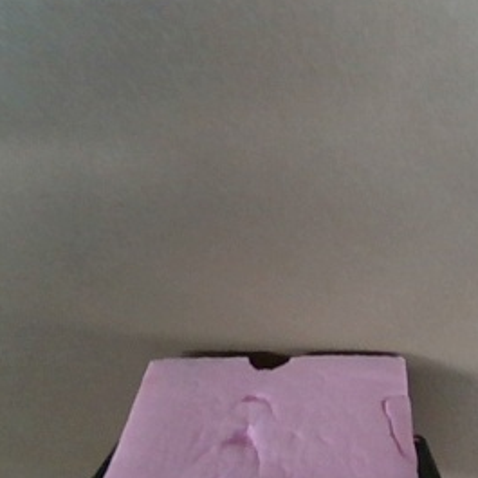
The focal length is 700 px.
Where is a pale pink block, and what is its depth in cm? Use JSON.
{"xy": [244, 464], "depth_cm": 12.9}
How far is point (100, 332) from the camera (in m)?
0.172
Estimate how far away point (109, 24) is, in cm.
14.8
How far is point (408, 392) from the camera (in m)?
0.170
